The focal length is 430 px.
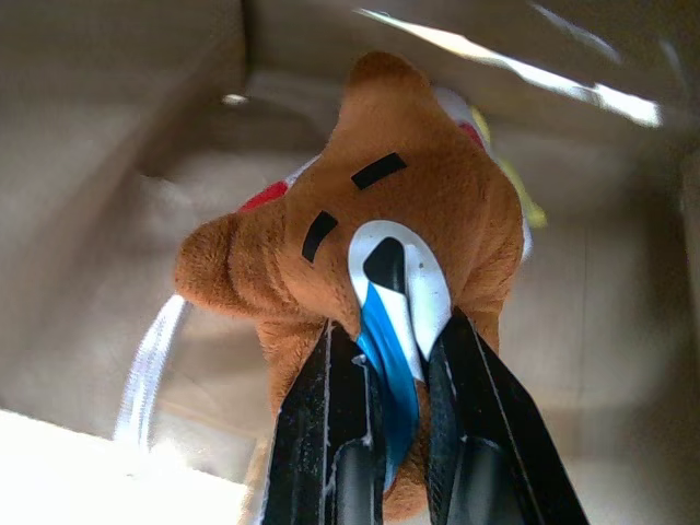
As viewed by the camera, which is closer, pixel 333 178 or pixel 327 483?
pixel 327 483

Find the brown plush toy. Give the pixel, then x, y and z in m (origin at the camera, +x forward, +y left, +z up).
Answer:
(405, 209), at (0.082, -0.012, 0.010)

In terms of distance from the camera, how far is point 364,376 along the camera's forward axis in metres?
0.072

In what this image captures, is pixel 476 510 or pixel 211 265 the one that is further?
pixel 211 265

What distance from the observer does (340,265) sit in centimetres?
7.9

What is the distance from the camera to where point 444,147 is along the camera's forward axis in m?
0.096

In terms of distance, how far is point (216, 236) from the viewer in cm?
10.0

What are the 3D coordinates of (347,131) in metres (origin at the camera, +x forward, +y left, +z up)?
(0.118, -0.001, 0.036)

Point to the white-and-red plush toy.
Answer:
(266, 197)

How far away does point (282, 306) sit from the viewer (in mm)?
94

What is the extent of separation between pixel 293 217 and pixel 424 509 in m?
0.064

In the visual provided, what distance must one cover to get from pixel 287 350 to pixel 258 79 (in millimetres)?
198

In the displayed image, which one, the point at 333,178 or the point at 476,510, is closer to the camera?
the point at 476,510

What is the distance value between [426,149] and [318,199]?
0.085ft

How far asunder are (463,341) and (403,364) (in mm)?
12

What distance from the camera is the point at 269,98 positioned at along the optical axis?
0.820ft

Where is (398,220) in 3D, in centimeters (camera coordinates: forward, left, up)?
(8.1, -1.0, 0.8)

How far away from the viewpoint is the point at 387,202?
8.4 cm

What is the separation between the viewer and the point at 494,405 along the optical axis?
0.068m
